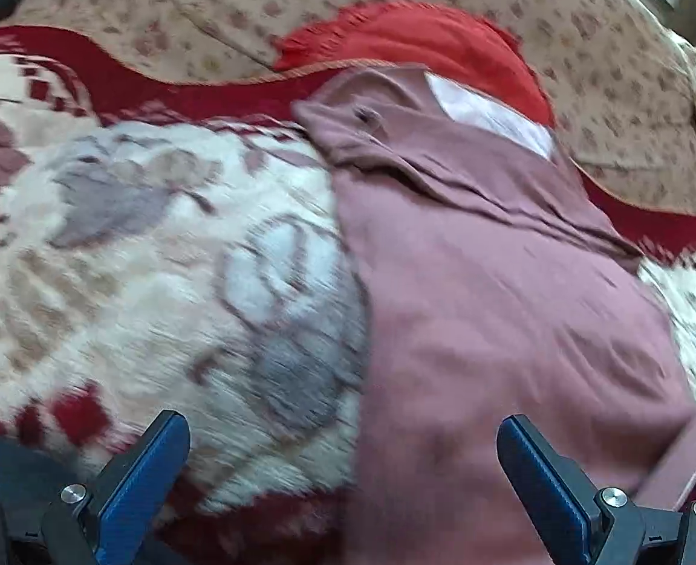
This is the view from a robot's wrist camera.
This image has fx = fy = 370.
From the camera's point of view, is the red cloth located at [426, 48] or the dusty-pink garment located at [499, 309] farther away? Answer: red cloth
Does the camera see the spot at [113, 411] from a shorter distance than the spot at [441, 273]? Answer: yep
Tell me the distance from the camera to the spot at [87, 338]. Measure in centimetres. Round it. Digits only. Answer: 14
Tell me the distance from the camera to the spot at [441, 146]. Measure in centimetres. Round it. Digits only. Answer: 35
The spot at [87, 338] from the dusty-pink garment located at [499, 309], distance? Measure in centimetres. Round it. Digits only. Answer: 23
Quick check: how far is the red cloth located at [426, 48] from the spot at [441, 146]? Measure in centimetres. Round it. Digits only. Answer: 16
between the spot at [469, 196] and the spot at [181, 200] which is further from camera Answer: spot at [469, 196]
